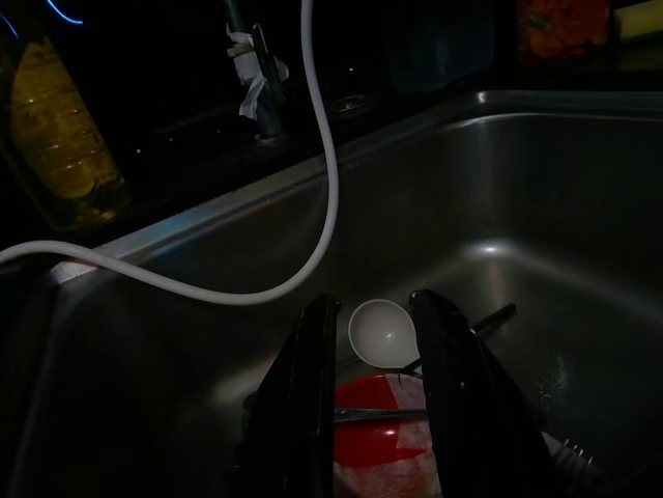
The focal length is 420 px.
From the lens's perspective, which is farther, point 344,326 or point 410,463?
point 344,326

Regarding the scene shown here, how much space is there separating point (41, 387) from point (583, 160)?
18.96 inches

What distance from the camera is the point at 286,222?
0.430 metres

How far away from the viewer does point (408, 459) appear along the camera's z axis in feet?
1.086

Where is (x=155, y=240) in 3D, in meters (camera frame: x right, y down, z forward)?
(-0.165, -0.005, 0.385)

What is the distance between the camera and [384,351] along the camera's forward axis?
44.1 centimetres

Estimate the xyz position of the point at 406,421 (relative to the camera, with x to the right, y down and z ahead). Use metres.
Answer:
(0.056, 0.142, 0.339)

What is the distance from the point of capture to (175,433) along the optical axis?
38.4cm

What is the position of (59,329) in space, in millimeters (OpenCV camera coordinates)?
(-202, 61, 306)

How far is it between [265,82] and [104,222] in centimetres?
19.9

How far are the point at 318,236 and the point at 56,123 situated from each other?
25.9 cm

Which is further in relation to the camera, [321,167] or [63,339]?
[321,167]

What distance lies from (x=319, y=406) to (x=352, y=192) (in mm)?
393

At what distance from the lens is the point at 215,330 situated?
41.7 centimetres

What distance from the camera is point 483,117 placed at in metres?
0.474

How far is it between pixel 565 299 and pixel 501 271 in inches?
3.10

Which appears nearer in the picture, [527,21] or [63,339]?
[63,339]

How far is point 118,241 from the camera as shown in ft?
1.247

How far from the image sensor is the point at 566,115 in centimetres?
41.5

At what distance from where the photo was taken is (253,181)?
0.425 metres

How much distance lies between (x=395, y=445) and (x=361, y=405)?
4.1cm
